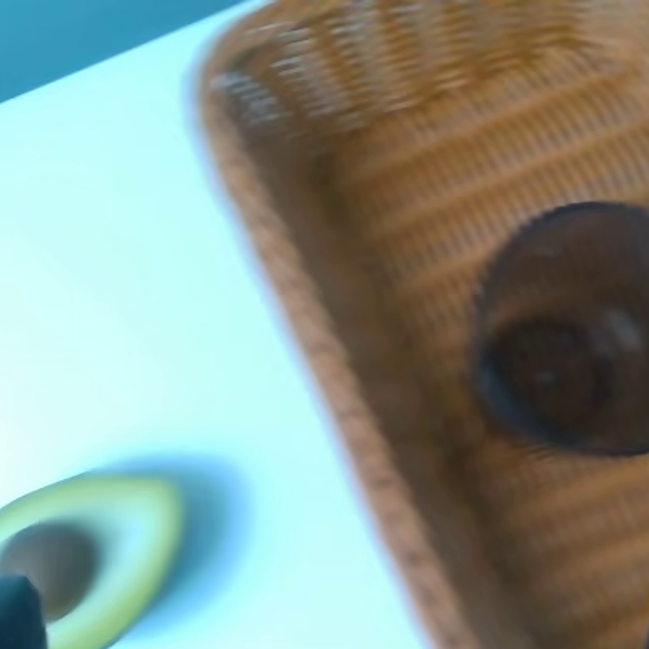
- In this image, how far are the gripper's fingertips from the cup at pixel <608, 326>? Tell me briefly.
- About 24.8 centimeters.
- Should the end effector go left or right so it's aligned with the avocado at pixel <71, 560>? Tell me briefly.
- I'd say left.
- Gripper pointing at the basket at pixel <324, 385> with under 3.1 centimeters of offset from its axis?
- no
- What is the projected distance from the fingertips to the avocado at pixel <71, 560> along the approach direction? Tell me briefly.
- 17.1 centimeters from the fingertips.
- How far past the fingertips, in the pointing direction, is the basket at pixel <324, 385>? Tell me briefly.
- Approximately 17.7 centimeters.
